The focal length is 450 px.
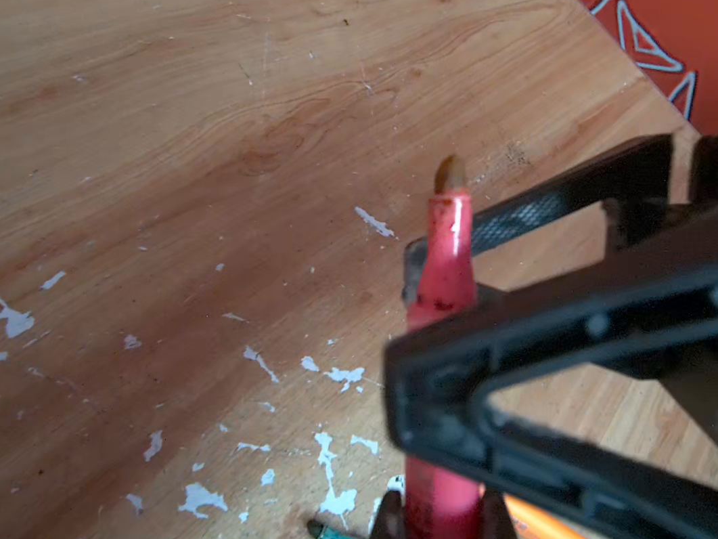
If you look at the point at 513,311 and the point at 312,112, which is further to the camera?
the point at 312,112

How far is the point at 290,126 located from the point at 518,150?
17.6 centimetres

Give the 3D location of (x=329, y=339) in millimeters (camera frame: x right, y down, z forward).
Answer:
(-14, 35, 253)

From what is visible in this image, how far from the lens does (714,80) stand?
0.462m

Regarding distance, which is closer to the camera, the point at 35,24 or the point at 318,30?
the point at 35,24

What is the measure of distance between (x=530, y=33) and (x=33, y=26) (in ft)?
1.233

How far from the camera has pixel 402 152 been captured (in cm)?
31.5

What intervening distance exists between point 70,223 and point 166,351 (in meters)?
0.075

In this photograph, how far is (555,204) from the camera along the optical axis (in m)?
0.116

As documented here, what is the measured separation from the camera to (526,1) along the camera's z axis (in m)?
0.431

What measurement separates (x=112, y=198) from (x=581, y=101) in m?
0.376

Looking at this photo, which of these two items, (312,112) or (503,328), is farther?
(312,112)

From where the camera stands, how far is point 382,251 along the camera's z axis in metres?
0.281

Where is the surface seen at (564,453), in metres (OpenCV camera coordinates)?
(0.031, 0.026, 0.066)

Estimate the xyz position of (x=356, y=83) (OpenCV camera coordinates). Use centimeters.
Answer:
(0.0, -12.5, 32.8)

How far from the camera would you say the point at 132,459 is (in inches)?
8.42

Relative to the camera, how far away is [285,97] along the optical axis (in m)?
0.307

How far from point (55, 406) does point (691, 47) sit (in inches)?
25.08

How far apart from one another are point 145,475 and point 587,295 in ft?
0.687

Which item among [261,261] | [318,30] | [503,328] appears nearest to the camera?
[503,328]

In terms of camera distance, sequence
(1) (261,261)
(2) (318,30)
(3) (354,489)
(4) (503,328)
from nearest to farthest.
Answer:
(4) (503,328) < (3) (354,489) < (1) (261,261) < (2) (318,30)

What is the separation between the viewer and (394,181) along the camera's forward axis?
303 millimetres

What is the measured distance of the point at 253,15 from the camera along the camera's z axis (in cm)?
32.6
